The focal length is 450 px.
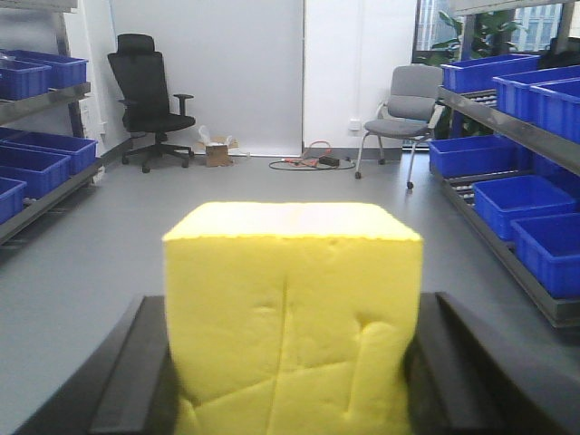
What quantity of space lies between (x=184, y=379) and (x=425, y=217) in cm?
285.9

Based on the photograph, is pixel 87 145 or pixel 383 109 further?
pixel 383 109

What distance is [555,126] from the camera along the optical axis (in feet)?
5.232

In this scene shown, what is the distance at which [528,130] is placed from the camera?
1768mm

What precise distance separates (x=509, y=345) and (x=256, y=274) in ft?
0.163

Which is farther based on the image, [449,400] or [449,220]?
[449,220]

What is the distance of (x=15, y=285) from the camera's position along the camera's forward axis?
2.090 m

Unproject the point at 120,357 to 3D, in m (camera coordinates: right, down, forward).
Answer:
(-0.032, 0.029, 0.085)

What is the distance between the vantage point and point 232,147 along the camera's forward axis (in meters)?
3.994

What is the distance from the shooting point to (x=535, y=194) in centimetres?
223.1

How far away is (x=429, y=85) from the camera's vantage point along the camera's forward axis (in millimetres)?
3566

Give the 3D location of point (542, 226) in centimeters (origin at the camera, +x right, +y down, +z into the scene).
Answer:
(102.5, 9.6, 183.5)

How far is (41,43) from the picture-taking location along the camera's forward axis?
3.024 meters

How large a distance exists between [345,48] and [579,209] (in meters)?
2.409

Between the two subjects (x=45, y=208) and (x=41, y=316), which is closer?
(x=41, y=316)

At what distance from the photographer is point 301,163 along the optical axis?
154.31 inches

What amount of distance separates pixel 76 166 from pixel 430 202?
232.9 cm

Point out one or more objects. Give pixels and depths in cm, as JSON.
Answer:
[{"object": "black office chair", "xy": [149, 95], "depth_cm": 379.8}, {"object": "grey chair", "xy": [399, 103], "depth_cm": 365.0}, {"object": "small cardboard box", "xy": [216, 154], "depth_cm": 382.0}, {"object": "yellow foam block", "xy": [294, 300], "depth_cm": 8.2}]
